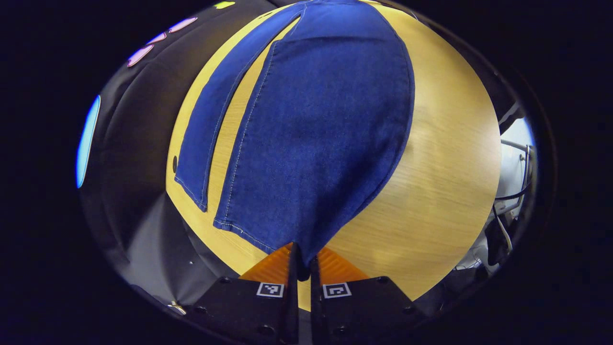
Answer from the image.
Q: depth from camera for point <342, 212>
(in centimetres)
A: 11.1 centimetres.
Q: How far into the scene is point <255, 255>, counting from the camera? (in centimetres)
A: 16.2 centimetres.
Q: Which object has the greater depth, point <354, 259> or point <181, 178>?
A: Point <181, 178>.
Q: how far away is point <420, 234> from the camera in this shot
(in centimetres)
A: 8.9 centimetres.
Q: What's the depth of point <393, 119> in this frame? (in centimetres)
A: 9.3 centimetres.
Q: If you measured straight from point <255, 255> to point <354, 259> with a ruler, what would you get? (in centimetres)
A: 12.2 centimetres.
